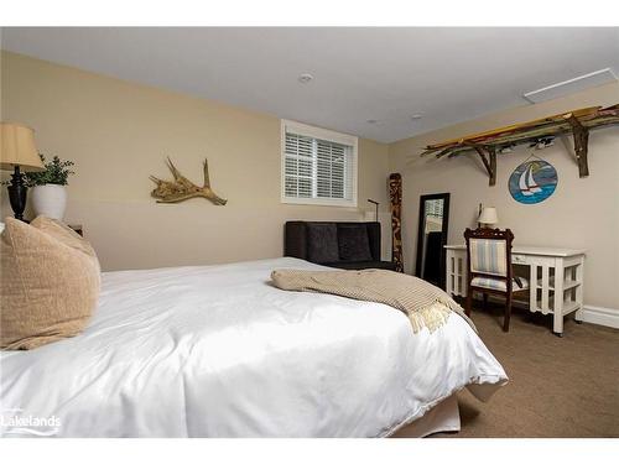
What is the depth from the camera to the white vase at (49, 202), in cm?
206.1
